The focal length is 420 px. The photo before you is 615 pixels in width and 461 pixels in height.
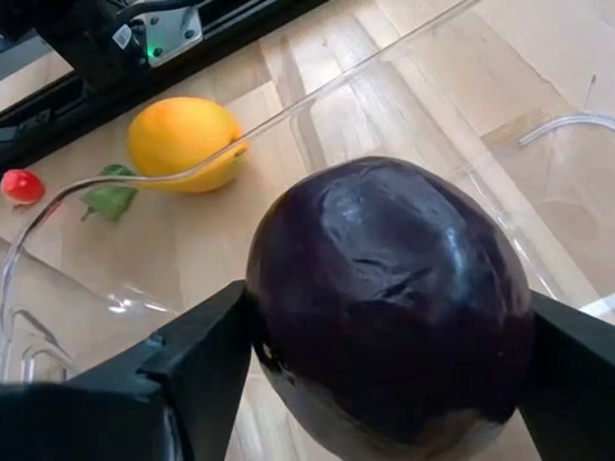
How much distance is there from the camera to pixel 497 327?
0.241 feet

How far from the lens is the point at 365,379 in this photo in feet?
0.245

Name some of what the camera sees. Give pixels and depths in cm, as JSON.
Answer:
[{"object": "round dark-purple toy vegetable", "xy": [390, 301], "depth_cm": 7.3}]

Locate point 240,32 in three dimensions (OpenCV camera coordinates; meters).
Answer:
(-0.055, -0.163, 0.344)

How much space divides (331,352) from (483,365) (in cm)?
2.8

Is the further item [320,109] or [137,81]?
[137,81]

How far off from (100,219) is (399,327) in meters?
0.292

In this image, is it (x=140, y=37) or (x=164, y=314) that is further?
(x=140, y=37)

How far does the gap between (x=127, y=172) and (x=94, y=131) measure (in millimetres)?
96

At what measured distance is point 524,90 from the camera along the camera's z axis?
0.742ft

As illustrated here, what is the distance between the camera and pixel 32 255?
1.053ft

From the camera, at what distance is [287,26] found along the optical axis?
0.343 meters

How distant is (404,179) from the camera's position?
86mm

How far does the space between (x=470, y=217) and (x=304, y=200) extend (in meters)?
0.034

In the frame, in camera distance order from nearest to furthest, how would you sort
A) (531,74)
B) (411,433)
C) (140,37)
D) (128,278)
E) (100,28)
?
1. (411,433)
2. (531,74)
3. (128,278)
4. (100,28)
5. (140,37)

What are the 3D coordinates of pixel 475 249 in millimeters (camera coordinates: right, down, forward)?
(31, 3, 76)

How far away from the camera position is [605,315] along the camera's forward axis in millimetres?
159

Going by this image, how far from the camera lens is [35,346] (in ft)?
0.892
